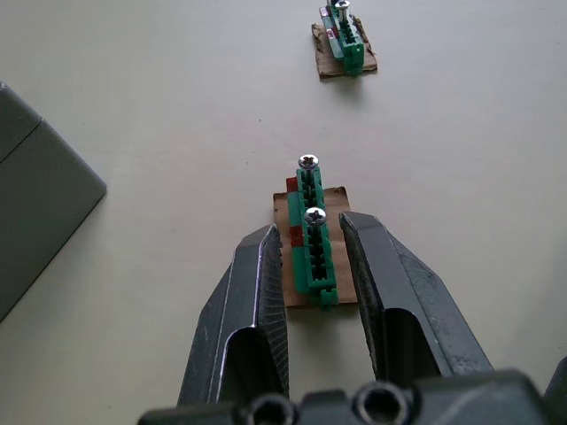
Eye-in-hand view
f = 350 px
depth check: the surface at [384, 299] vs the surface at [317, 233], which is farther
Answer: The surface at [317, 233]
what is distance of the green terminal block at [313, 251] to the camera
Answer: 0.106 m
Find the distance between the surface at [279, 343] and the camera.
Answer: 0.073 m
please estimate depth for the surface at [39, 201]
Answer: 0.122 m
